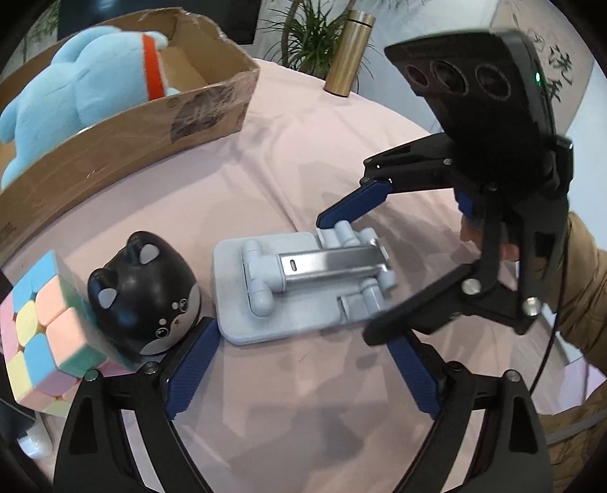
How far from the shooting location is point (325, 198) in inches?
8.33

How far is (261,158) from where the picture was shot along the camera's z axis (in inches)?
8.79

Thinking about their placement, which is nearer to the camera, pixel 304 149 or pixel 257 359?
pixel 257 359

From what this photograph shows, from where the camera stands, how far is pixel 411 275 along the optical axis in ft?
0.603

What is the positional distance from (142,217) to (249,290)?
0.388ft

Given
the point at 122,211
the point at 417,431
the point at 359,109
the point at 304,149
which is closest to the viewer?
the point at 417,431

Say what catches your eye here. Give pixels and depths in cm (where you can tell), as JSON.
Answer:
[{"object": "gold flask", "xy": [350, 52], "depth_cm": 34.7}, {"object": "grey folding phone stand", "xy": [303, 283], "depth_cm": 13.2}, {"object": "black cat figurine", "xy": [146, 294]}, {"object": "pastel puzzle cube", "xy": [45, 330]}, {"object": "green plant", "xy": [307, 34]}]

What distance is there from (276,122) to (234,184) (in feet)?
0.468

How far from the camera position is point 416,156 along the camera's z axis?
0.151m

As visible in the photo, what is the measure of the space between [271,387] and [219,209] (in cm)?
13.8

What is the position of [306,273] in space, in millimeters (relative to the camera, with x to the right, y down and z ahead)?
(3, 14, 131)

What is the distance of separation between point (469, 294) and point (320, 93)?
0.495 m

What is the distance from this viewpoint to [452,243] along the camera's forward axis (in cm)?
22.6

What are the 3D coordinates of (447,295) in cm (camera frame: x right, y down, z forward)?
(6.5, 2.1, 8.8)

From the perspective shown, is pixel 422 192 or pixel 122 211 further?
pixel 422 192

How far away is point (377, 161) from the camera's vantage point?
6.84 inches

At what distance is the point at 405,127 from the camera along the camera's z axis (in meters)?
0.423

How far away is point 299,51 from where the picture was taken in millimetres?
984
